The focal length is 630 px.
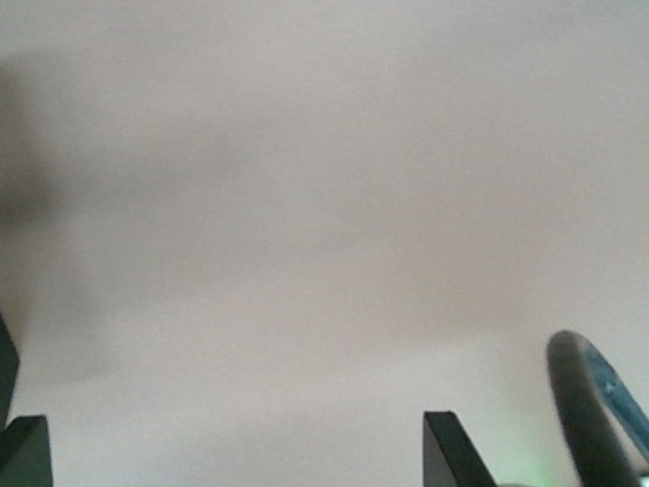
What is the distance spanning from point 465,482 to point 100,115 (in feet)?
1.09

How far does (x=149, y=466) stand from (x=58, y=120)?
0.32 meters

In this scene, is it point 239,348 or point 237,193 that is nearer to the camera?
point 237,193

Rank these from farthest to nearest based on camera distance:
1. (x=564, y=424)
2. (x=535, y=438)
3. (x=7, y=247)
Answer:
(x=535, y=438), (x=7, y=247), (x=564, y=424)

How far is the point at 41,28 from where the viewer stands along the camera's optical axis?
34.8 centimetres

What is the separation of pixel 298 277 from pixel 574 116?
0.22 m

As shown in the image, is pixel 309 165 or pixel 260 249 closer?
pixel 309 165

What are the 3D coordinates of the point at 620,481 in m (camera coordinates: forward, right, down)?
(0.109, 0.048, 0.038)

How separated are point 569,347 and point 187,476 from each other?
0.47 metres

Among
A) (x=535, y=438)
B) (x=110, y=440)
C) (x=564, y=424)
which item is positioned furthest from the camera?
(x=535, y=438)

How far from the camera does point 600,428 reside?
0.12 meters

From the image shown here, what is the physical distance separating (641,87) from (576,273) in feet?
0.50

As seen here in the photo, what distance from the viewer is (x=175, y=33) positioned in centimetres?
36.2

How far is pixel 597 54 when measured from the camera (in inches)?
16.22

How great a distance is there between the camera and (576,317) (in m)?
0.54

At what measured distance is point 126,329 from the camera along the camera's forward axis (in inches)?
18.64

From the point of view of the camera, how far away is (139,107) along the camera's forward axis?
1.257 ft

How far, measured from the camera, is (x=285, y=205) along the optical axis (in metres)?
0.44

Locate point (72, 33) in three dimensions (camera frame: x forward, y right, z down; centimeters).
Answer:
(35.3, -14.8, -12.3)

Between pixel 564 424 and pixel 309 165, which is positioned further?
pixel 309 165

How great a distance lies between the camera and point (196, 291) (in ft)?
1.52

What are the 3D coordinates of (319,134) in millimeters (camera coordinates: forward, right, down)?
(412, -4, -72)

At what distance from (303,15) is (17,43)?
170 millimetres
